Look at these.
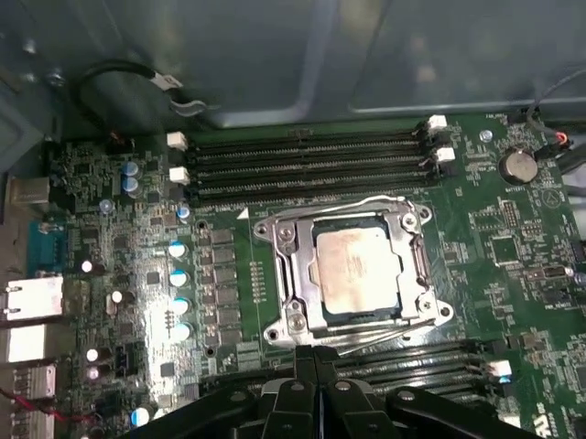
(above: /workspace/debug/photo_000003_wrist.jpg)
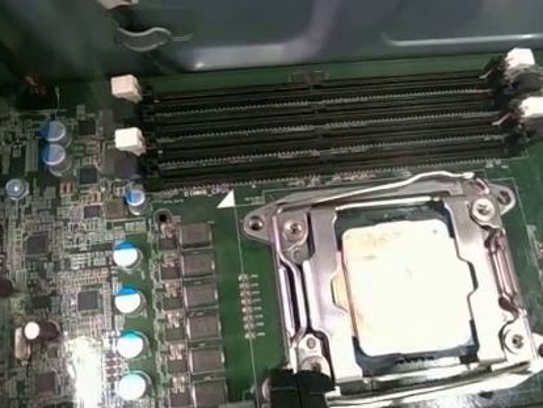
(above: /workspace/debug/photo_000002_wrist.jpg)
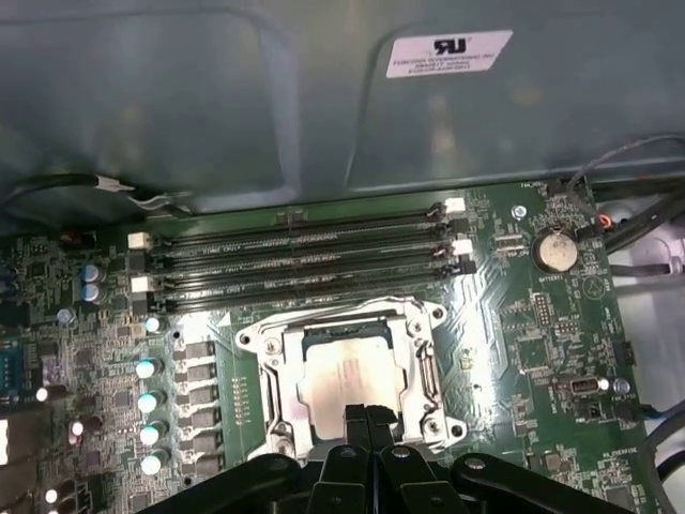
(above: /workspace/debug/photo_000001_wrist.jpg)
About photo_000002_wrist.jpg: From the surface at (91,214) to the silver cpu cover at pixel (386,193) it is 10.6 centimetres.
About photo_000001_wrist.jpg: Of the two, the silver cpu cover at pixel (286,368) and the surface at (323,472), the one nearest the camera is the surface at (323,472).
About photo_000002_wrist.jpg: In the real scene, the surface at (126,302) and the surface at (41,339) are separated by 2.9 centimetres, point to point.
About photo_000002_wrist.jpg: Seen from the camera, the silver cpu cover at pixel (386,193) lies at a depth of 19.1 centimetres.
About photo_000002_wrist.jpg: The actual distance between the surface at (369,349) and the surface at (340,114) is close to 8.5 centimetres.
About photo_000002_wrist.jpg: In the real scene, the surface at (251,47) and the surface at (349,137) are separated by 5.1 centimetres, point to point.
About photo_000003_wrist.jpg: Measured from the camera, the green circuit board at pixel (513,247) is 21.1 centimetres away.
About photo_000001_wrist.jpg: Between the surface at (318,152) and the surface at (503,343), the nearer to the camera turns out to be the surface at (318,152).
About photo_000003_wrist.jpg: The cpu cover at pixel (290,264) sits 19.2 centimetres from the camera.
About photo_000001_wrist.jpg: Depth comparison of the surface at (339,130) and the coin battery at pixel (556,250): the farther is the coin battery at pixel (556,250).
